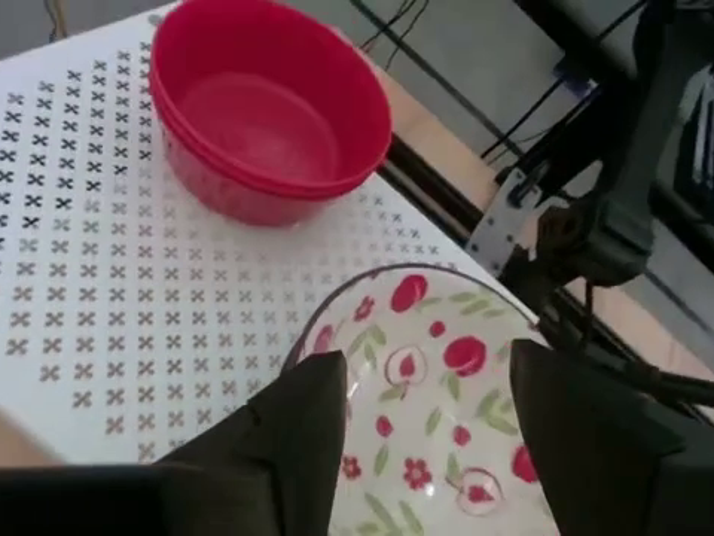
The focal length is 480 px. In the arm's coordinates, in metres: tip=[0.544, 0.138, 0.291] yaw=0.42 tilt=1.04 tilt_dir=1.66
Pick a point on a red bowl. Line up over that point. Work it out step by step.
Red bowl: pixel (272, 106)
Spot straight below the gripper: (258, 470)
Gap right in the image ≈ -0.028 m (as if seen from straight overhead; perspective puts the point's pixel right of the landing spot)
Gap up in the image ≈ 0.198 m
Image right, in the arm's axes = (cos(yaw), sin(yaw)) = (cos(0.42), sin(0.42)) = (0.913, 0.408)
Image up, in the arm's axes = (-sin(yaw), cos(yaw)) = (-0.408, 0.913)
Move = gap right × image right + gap up × image up = -0.028 × (0.913, 0.408) + 0.198 × (-0.408, 0.913) = (-0.106, 0.169) m
Goal = tip + move = (0.544, 0.138) + (-0.106, 0.169) = (0.438, 0.307) m
Distance to move = √((-0.106)² + 0.169²) = 0.199 m
Lined up to begin with (within 0.02 m)? 0.199 ≥ 0.02, so no
